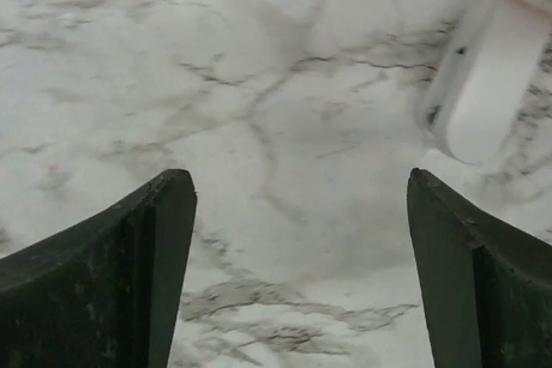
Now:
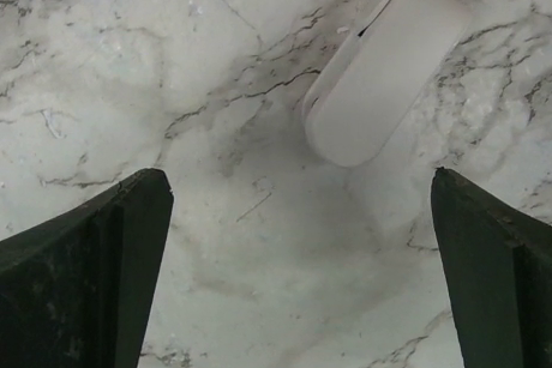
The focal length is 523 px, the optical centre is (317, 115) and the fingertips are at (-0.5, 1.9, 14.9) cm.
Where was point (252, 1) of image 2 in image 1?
out of view
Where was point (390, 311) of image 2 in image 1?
[399, 275]
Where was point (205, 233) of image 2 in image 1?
[287, 155]
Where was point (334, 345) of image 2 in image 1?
[343, 285]
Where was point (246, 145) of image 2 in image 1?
[352, 102]
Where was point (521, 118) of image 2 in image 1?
out of view
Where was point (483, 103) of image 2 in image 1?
[544, 146]
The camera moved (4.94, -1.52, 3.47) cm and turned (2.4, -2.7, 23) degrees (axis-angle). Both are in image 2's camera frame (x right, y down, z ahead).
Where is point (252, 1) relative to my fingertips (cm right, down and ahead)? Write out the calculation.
In image 1: out of view, so can't triangulate
Depth ~ 18.1 cm
Right of the camera = (x - centre x) * depth / focal length = (252 - 317) * 18.1 / 523 = -2.2 cm
Down from the camera = (y - centre y) * depth / focal length = (1 - 115) * 18.1 / 523 = -3.9 cm
From the fingertips = (right, down, depth) - fingertips = (-2.2, -3.9, 18.1) - (-0.5, 1.9, 14.9) = (-1.7, -5.8, 3.2) cm
Would closing now pinch that exact spot? no
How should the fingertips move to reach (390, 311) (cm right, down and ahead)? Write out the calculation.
In image 1: (399, 275)
Lens distortion: small
Corrected for the turn = (399, 275) rotated by (-2.4, 2.7, -23) degrees = (487, 250)
Shift in x = 487 - 390 = 97 px
Pixels from centre = 487 - 317 = 170 px
Depth = (focal length * move right - pixels from centre * move ahead) / shift = (523 * 4.94 - 170 * 3.47) / 97 = (2583.62 - 589.9) / 97 = 1993.72 / 97 = 20.6 cm
Right of the camera = (x - centre x) * depth / focal length = (390 - 317) * 20.6 / 523 = 2.9 cm
Down from the camera = (y - centre y) * depth / focal length = (311 - 115) * 20.6 / 523 = 7.7 cm
From the fingertips = (right, down, depth) - fingertips = (2.9, 7.7, 20.6) - (-0.5, 1.9, 14.9) = (3.4, 5.8, 5.7) cm
Would closing now pinch that exact spot? no
